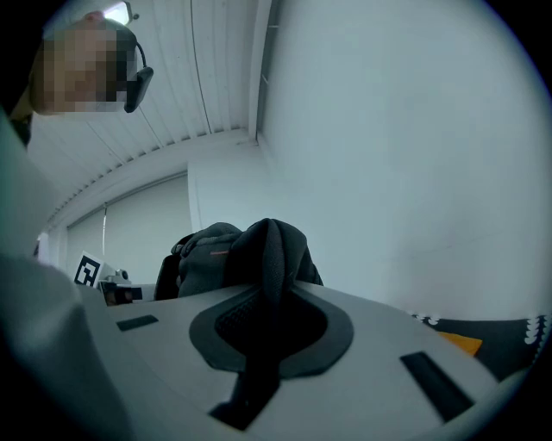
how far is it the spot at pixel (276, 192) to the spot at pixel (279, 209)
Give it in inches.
7.6 inches.

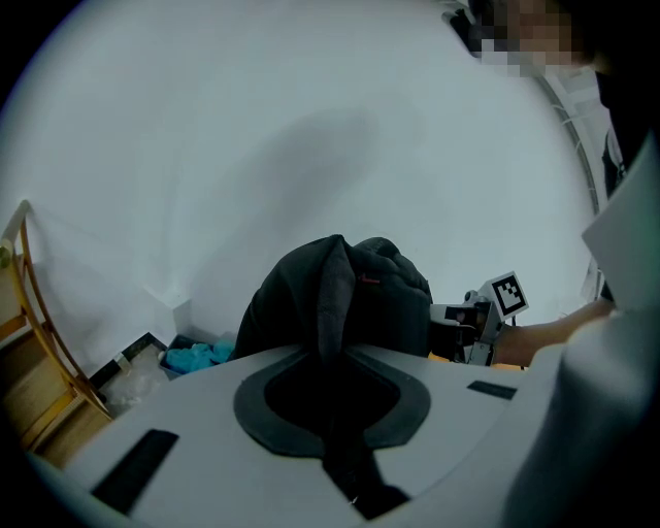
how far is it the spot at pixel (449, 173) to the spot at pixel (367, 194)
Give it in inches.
12.9 inches.

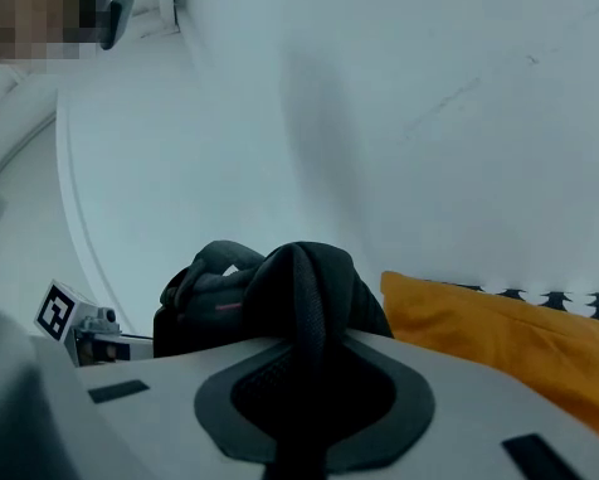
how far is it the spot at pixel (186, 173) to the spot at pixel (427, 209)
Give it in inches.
37.5 inches.

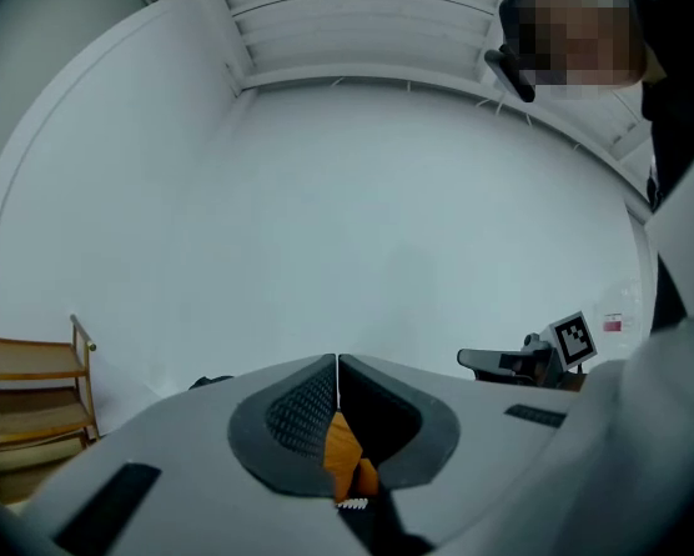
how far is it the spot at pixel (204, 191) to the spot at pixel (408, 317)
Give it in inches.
50.0 inches.

